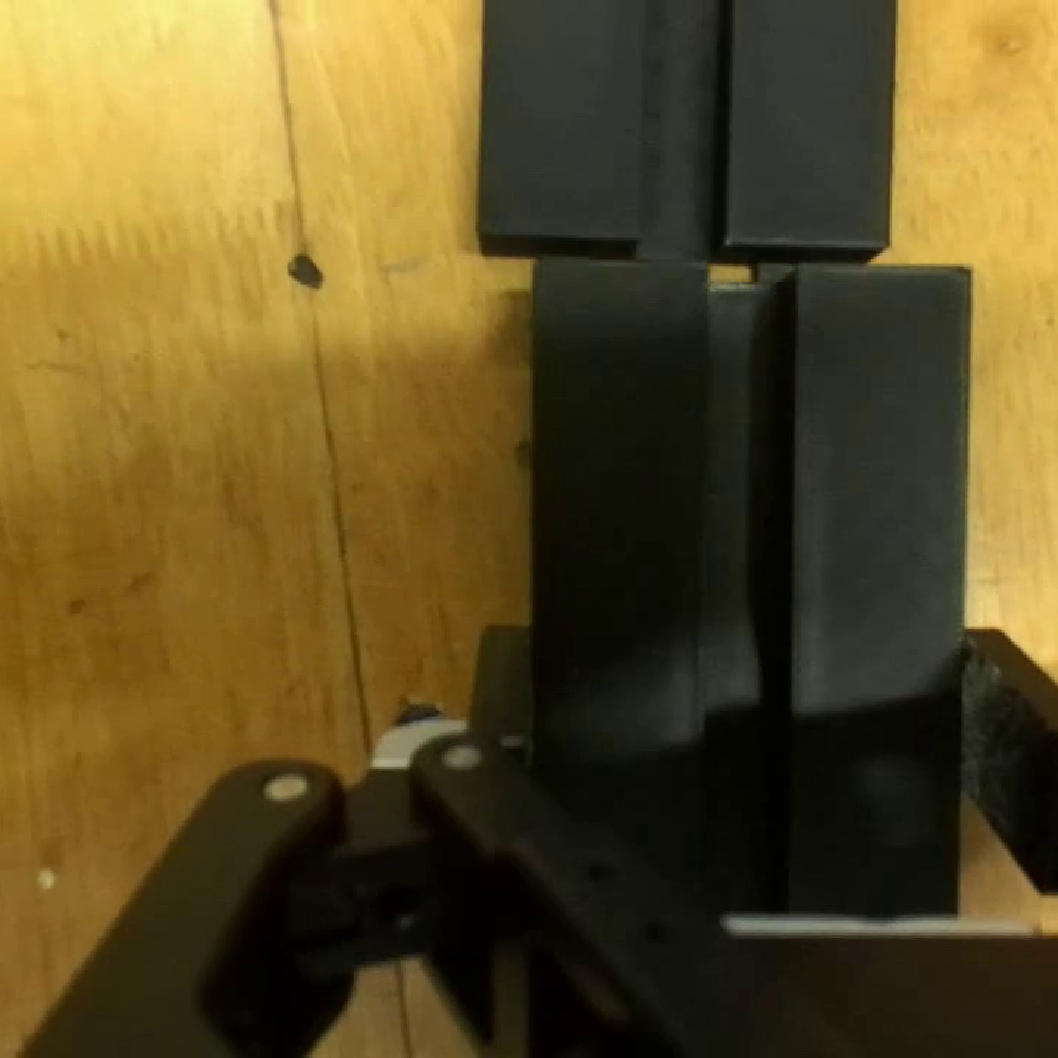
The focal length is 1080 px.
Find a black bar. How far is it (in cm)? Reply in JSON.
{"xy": [813, 46], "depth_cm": 16.5}
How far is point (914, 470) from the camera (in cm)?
15.2
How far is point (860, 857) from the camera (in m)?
0.152
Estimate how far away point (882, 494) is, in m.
0.152
